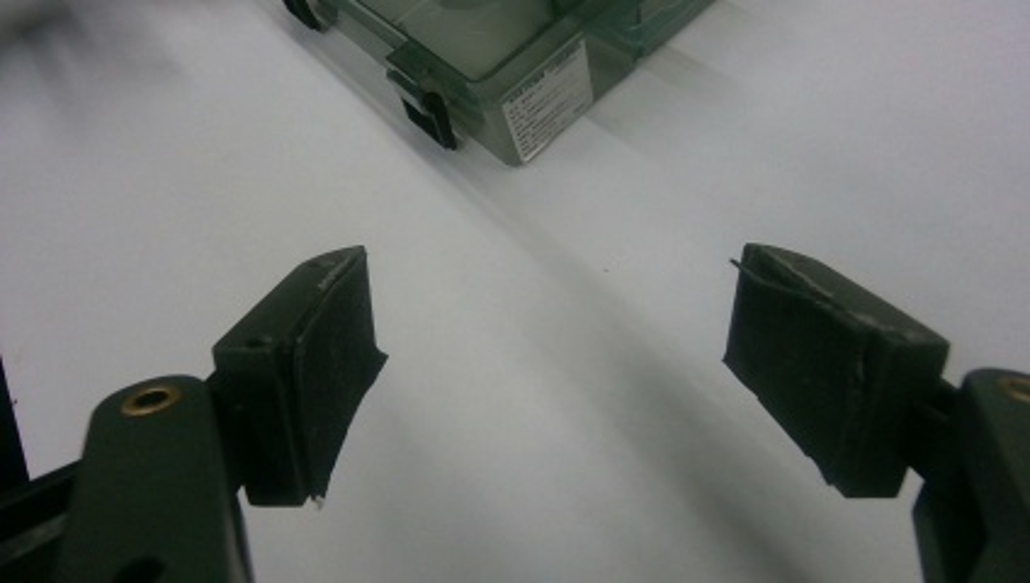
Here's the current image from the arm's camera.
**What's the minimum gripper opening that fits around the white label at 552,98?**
roughly 34 millimeters

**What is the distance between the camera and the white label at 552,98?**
The white label at 552,98 sits about 174 millimeters away.

